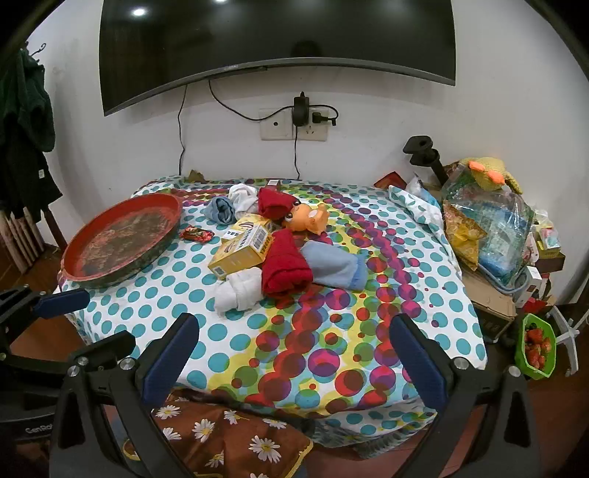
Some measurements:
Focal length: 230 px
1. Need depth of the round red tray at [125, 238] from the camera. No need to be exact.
~16in
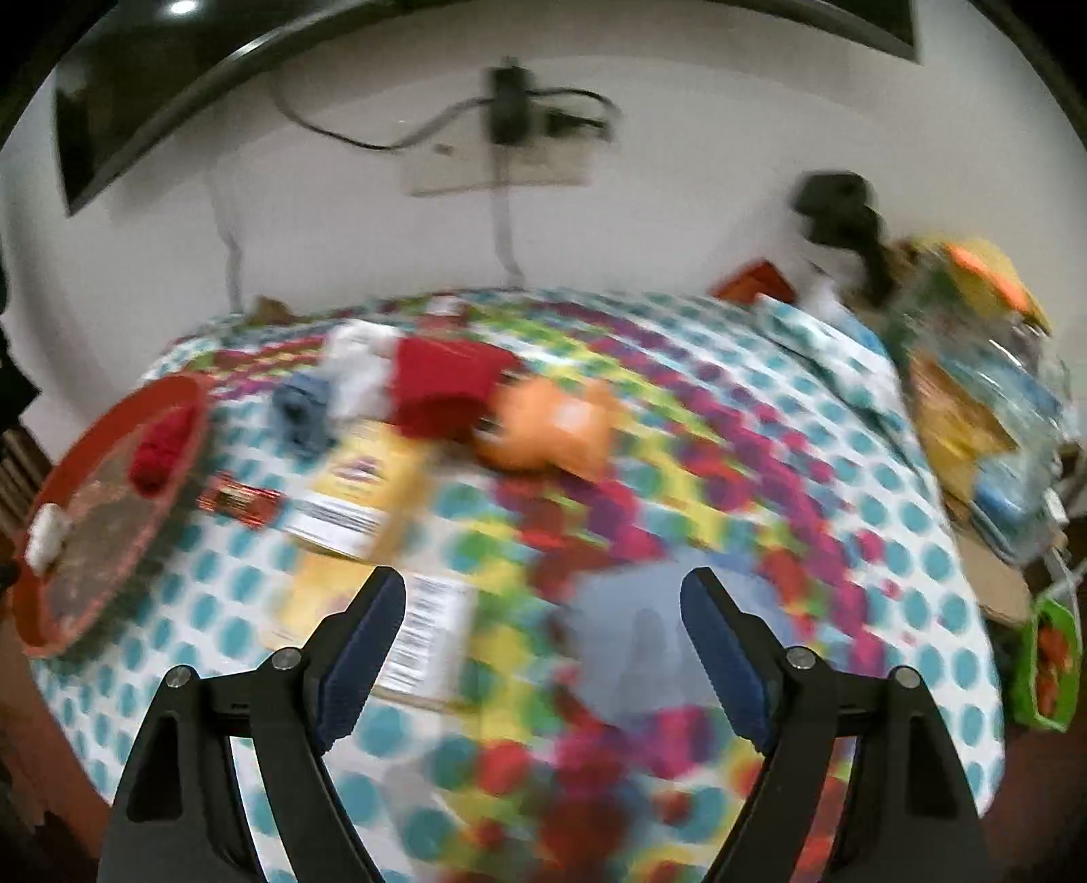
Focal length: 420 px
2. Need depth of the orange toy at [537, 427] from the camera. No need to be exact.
~8in
